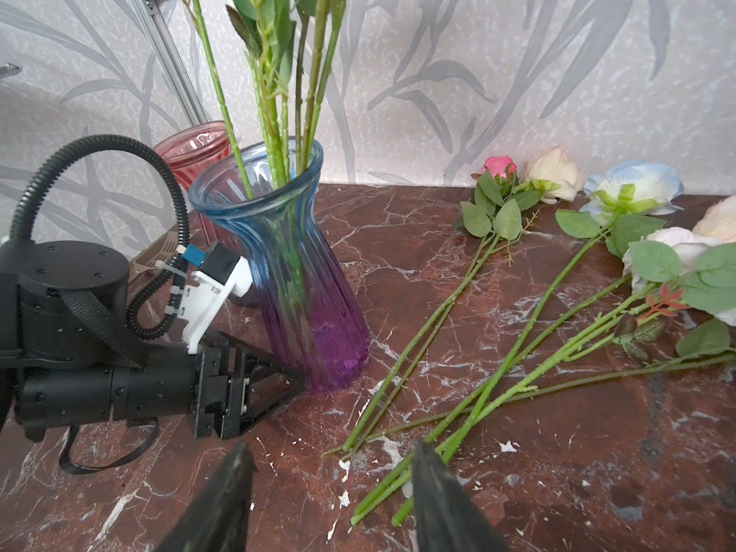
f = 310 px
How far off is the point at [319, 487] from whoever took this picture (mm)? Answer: Approximately 269 millimetres.
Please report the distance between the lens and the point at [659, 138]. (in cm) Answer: Approximately 48.4 centimetres.
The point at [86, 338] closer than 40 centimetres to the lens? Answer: Yes.
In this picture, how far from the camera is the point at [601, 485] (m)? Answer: Approximately 0.255 metres.
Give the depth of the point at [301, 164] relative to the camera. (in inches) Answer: Approximately 9.6 inches.
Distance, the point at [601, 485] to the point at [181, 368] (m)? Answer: Approximately 0.332 metres.
